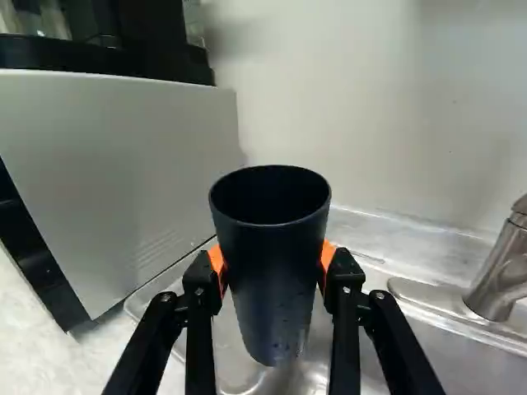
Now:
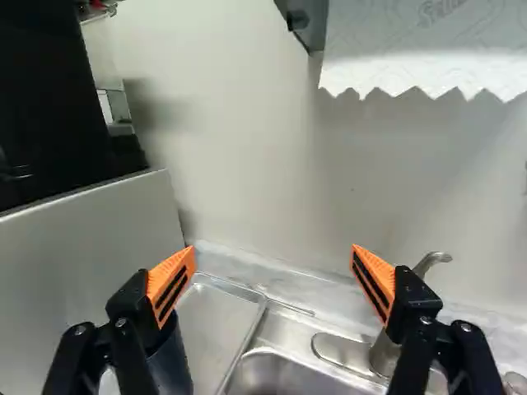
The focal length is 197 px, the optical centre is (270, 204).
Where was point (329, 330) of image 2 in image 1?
[404, 276]
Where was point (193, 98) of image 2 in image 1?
[267, 13]
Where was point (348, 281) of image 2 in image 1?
[428, 223]
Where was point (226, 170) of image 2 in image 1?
[293, 97]
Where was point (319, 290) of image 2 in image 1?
[390, 233]
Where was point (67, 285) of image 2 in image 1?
[142, 177]
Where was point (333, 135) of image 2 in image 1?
[436, 34]
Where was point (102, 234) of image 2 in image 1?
[176, 135]
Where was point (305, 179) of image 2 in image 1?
[392, 96]
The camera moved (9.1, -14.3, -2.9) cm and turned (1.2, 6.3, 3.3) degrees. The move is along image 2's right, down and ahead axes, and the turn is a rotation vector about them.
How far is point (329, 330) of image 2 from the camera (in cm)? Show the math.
Match in image 1: (404, 276)
Lens distortion: small
Without the rotation = (404, 276) rotated by (-1.2, -6.3, -3.3) degrees = (379, 269)
Shift in y = 269 − 330 = -61 px
Pixels from centre = 269 − 204 = 65 px
Depth = (focal length × move down − pixels from centre × move ahead) ÷ shift = (197 × (-14.3) − 65 × (-2.9)) ÷ (-61) = (-2817.1 − (-188.5)) ÷ (-61) = -2628.6 ÷ (-61) = 43.1 cm
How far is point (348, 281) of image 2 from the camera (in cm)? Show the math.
Match in image 1: (428, 223)
Lens distortion: small
Without the rotation = (428, 223) rotated by (-1.2, -6.3, -3.3) degrees = (396, 218)
Shift in y = 218 − 281 = -63 px
Pixels from centre = 218 − 204 = 14 px
Depth = (focal length × move down − pixels from centre × move ahead) ÷ shift = (197 × (-14.3) − 14 × (-2.9)) ÷ (-63) = (-2817.1 − (-40.6)) ÷ (-63) = -2776.5 ÷ (-63) = 44.1 cm
